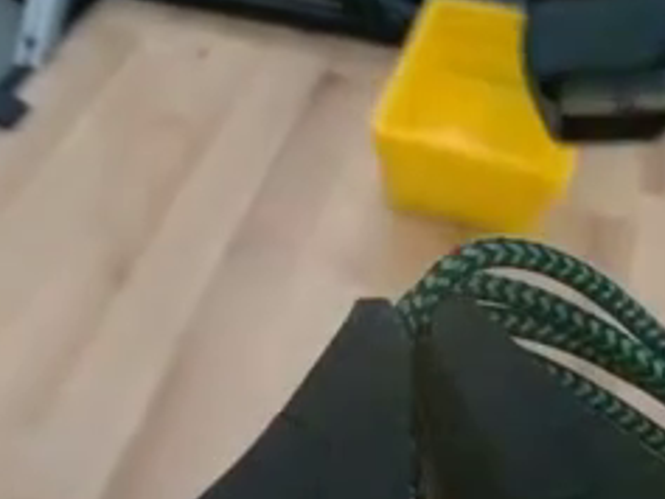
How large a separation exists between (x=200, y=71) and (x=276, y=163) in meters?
0.117

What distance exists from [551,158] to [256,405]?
21.2 cm

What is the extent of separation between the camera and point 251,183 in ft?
1.905

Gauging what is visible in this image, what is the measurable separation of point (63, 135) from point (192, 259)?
0.147 m

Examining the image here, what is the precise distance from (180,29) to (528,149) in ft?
1.022

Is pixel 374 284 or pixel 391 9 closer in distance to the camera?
pixel 374 284

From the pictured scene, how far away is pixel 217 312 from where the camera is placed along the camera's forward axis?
511mm

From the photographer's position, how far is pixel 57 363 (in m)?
0.483

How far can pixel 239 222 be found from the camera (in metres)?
0.557

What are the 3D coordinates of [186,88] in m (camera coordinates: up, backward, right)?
(0.117, -0.647, -0.105)

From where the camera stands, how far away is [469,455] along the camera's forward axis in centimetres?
7.6

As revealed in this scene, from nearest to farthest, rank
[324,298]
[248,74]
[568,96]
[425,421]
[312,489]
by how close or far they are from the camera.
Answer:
1. [312,489]
2. [425,421]
3. [568,96]
4. [324,298]
5. [248,74]

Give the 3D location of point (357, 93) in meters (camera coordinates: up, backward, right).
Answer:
(0.113, -0.649, 0.018)

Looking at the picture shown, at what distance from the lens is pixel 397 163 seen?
52.8cm

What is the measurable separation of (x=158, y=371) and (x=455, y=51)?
29.6 cm

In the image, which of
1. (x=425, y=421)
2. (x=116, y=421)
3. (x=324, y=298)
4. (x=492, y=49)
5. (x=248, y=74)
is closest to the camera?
(x=425, y=421)

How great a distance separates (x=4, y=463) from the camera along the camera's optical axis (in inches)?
17.44

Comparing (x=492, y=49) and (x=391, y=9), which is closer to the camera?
(x=492, y=49)

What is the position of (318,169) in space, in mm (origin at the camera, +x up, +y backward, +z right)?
(53, -594, -10)

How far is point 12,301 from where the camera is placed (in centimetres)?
51.0

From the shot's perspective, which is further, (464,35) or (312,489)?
(464,35)

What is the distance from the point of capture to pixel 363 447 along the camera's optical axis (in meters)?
0.070

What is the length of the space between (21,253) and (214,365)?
0.143 meters
